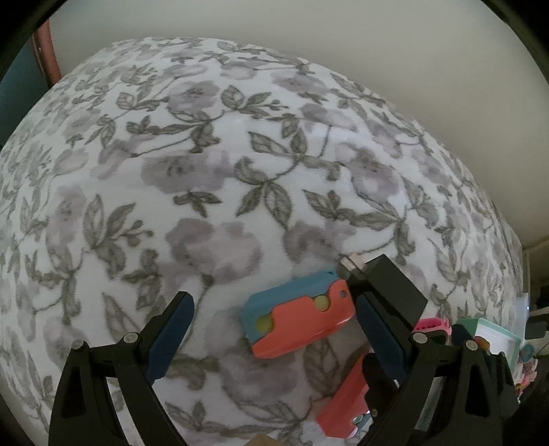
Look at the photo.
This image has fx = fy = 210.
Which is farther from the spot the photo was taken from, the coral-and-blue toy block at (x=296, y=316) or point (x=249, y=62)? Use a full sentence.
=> In this photo, of the coral-and-blue toy block at (x=296, y=316) and point (x=249, y=62), the more distant one is point (x=249, y=62).
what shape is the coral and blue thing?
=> It's a chunky block with rounded corners.
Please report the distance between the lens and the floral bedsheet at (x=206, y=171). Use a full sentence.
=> The camera depth at the floral bedsheet at (x=206, y=171) is 6.0 in.
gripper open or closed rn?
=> It's open, with a clear gap between the fingers.
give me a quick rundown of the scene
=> A floral-patterned cloth covers most of the view, with a few small items lying on it toward the lower right. Black gripper fingers come in from the bottom edge, and a plain light floor shows in the upper right.
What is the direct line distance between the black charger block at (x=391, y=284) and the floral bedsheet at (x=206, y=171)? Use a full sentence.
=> Between the black charger block at (x=391, y=284) and the floral bedsheet at (x=206, y=171), the distance is 6.0 in.
